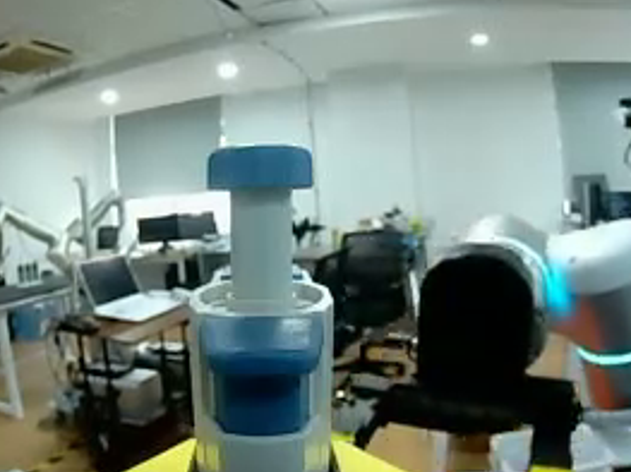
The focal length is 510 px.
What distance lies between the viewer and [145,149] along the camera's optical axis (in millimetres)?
6001

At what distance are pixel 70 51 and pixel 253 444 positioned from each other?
176.21 inches

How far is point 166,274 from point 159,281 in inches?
5.04

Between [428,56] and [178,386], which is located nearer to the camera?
[178,386]

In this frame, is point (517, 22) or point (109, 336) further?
point (517, 22)

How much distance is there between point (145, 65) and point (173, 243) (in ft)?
7.484

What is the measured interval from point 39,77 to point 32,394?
3.121 metres

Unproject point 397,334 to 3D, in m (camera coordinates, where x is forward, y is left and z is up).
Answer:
(3.943, -0.652, -0.770)

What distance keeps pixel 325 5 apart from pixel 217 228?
9.882ft

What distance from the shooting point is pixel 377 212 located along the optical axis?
5300mm

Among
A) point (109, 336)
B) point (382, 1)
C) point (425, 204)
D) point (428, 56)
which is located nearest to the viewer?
point (109, 336)

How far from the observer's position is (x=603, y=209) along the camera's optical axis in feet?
15.044

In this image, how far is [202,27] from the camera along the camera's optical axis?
3739 mm

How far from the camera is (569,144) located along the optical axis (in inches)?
190.02

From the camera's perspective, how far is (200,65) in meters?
4.442

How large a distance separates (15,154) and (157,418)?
3.853m

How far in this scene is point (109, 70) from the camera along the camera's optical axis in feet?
13.727

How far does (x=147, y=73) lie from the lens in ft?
14.555

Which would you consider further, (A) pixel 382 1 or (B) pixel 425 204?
(B) pixel 425 204

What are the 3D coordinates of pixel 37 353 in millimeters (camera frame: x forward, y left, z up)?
(3940, 2441, -1040)

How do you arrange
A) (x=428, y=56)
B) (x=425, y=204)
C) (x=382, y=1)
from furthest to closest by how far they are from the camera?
(x=425, y=204), (x=428, y=56), (x=382, y=1)

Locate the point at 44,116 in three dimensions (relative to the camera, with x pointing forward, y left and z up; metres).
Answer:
(5.263, 3.141, 1.448)

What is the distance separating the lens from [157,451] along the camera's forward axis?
2.233 metres
